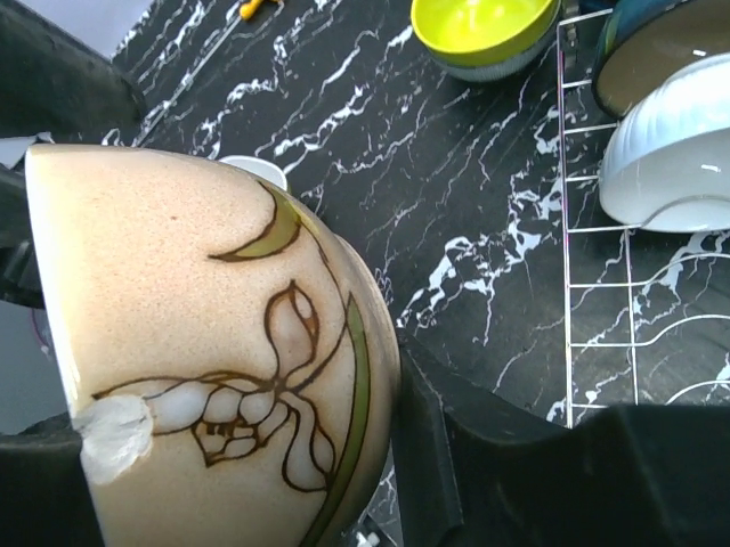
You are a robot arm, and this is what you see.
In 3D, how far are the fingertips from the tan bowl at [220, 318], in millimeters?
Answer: 75 mm
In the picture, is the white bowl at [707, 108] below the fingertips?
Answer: no
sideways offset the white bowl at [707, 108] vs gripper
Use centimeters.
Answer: 18.5 cm to the right
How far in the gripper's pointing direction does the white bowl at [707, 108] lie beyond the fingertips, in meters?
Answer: 0.123 m
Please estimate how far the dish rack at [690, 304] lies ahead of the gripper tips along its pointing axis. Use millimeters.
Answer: 113 mm
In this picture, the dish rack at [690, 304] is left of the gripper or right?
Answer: right
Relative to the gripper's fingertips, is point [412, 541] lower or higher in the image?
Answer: lower
